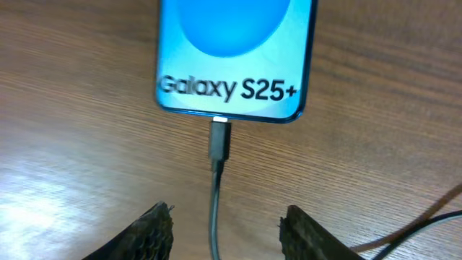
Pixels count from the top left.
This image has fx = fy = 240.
fingertips to the phone at x=234, y=48: Right 3 mm / up 61 mm / forward 38 mm.
